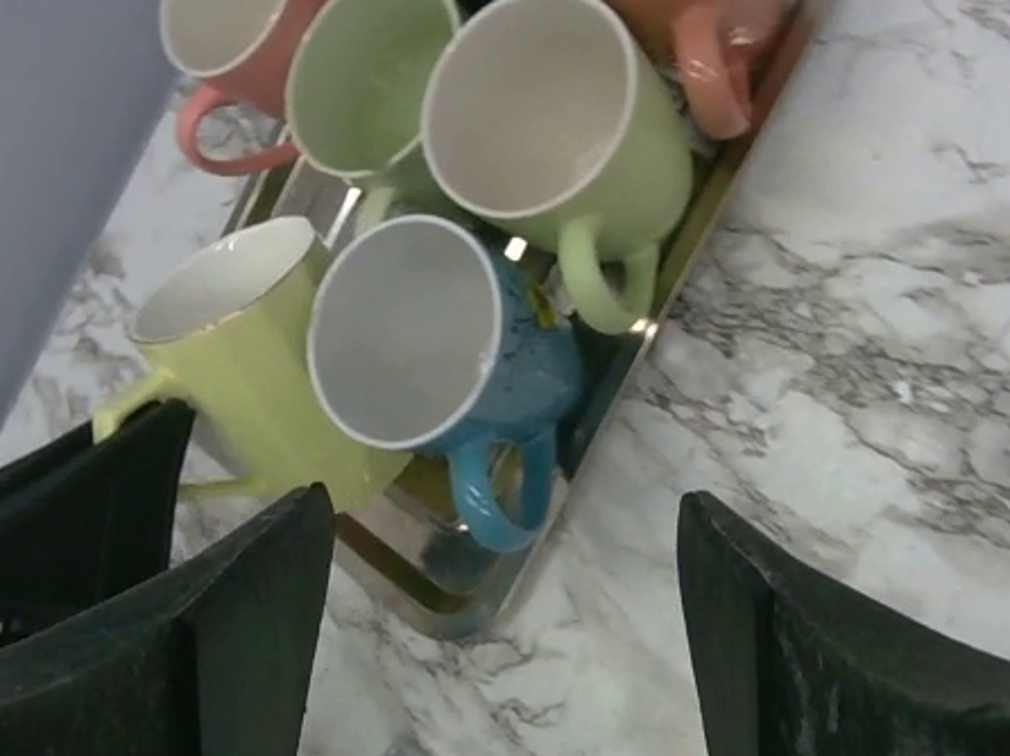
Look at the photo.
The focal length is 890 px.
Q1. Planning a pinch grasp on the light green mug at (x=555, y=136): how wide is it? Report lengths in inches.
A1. The light green mug at (x=555, y=136): about 2.8 inches.

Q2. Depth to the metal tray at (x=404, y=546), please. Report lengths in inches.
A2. That's 16.5 inches.

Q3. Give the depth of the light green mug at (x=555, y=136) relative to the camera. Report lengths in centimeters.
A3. Roughly 33.3 centimeters from the viewpoint.

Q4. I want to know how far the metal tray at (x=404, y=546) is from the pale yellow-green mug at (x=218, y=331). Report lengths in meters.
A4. 0.151 meters or so.

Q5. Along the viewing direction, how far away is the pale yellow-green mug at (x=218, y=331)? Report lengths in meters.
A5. The pale yellow-green mug at (x=218, y=331) sits about 0.314 meters away.

